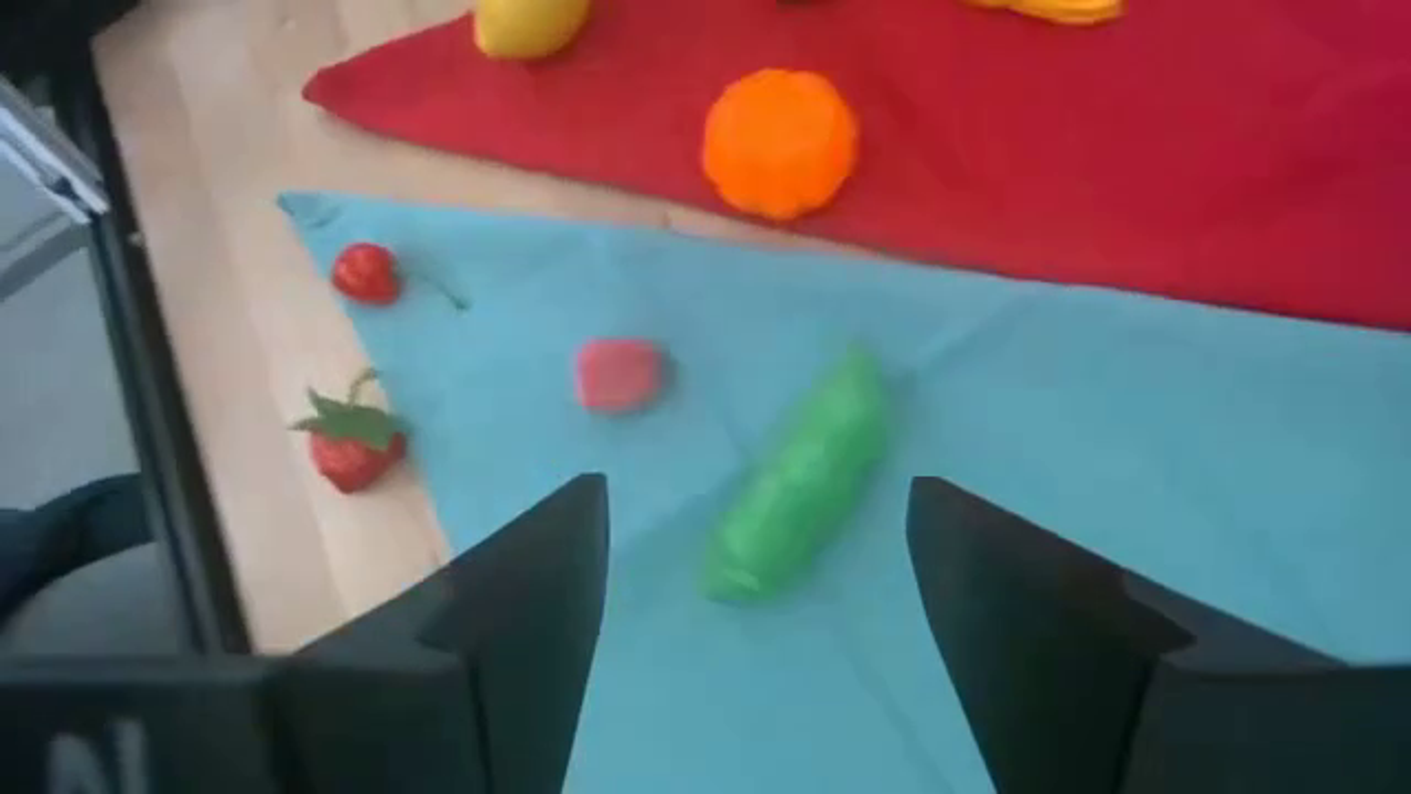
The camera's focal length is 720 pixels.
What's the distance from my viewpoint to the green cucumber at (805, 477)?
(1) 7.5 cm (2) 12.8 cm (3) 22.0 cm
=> (3) 22.0 cm
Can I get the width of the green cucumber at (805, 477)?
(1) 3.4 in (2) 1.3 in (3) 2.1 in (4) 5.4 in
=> (2) 1.3 in
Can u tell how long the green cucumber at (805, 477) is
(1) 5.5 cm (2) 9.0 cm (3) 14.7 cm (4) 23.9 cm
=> (2) 9.0 cm
